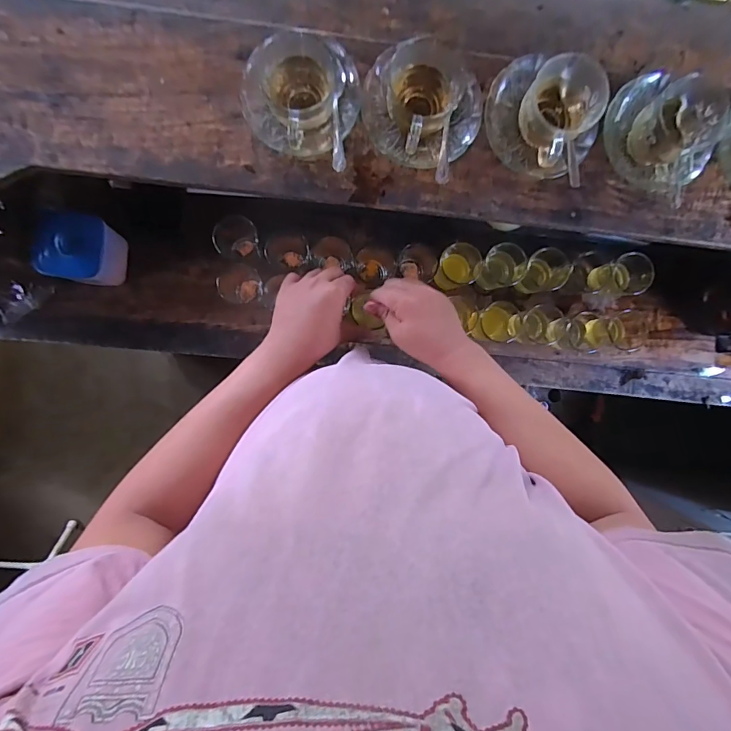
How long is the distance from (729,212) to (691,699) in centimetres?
57.5

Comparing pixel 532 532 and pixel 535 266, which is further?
pixel 535 266

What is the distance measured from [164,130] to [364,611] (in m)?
0.558

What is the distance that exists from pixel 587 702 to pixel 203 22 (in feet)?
2.295

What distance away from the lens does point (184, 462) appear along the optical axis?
43.5cm

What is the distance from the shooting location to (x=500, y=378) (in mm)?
493

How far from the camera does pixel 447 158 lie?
0.506 meters

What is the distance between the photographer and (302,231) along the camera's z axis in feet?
2.186

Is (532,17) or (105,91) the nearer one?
(105,91)

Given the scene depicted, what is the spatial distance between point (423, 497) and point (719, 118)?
1.756 feet

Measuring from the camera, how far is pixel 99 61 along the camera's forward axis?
0.498 metres

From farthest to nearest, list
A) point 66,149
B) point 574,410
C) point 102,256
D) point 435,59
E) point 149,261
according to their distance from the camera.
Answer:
point 574,410 > point 149,261 > point 102,256 > point 66,149 > point 435,59

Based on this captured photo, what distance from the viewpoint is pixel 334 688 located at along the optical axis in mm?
183

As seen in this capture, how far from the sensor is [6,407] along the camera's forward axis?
134.0cm

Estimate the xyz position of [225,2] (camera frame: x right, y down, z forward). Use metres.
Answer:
(-0.213, -0.552, 0.642)

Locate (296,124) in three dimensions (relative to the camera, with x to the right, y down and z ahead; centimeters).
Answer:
(-7.4, -26.0, 45.3)

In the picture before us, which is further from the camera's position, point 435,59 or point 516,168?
point 516,168

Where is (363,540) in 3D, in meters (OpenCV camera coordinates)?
(-0.001, 0.105, 0.253)

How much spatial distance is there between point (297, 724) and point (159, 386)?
1.398m

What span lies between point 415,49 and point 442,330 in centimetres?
30.7

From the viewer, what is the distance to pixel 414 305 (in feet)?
1.679

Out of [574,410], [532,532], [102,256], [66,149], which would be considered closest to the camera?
[532,532]

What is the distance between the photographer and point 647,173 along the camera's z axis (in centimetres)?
51.5
